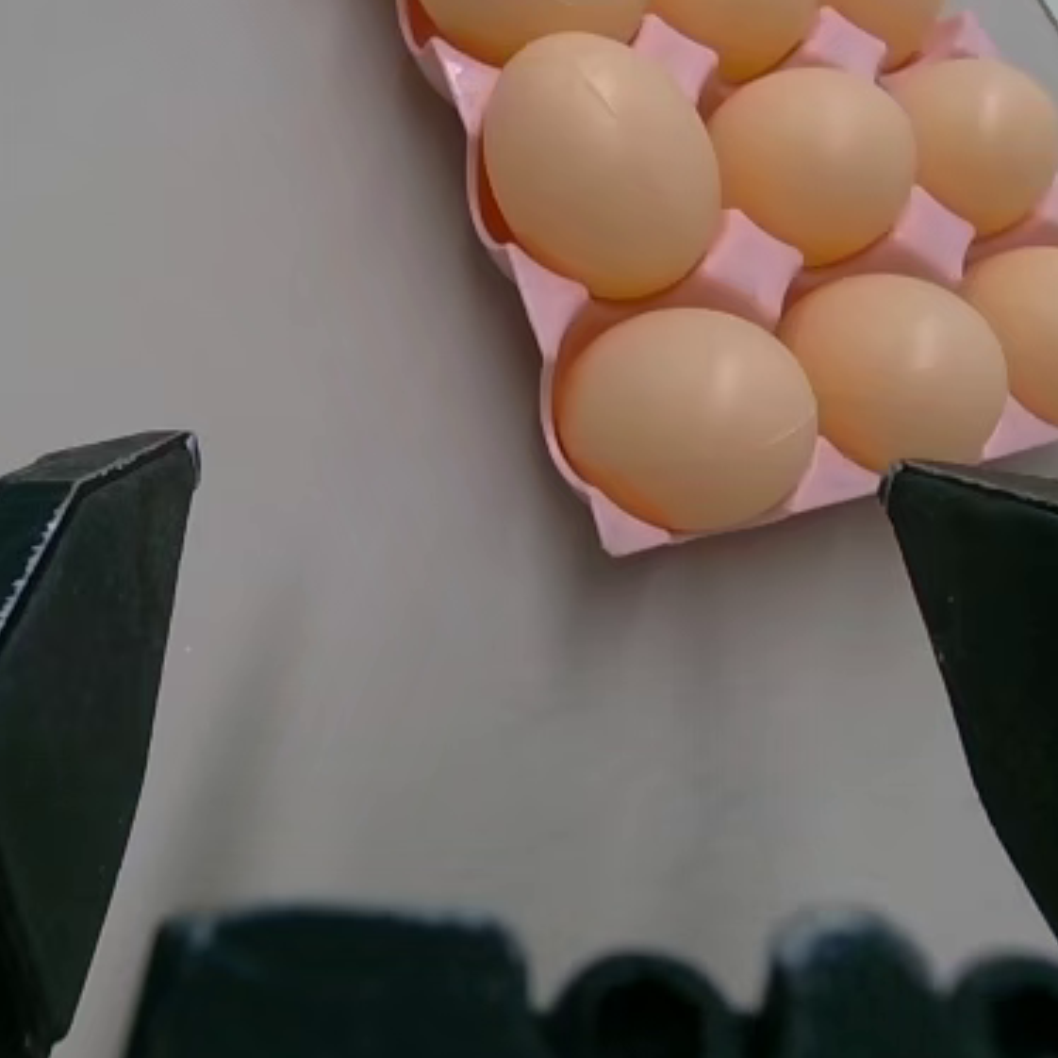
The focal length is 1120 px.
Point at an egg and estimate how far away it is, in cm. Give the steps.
Pixel: (686, 405)
Endpoints: (555, 420), (816, 420)
Size in the image = 816 - 555 = 261 px
Physical size ~ 4.4 cm
Depth = focal length * physical size / size in the image = 1120 * 4.4 / 261 = 18.9 cm
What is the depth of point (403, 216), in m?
0.23
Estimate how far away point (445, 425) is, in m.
0.21
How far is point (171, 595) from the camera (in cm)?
9.7
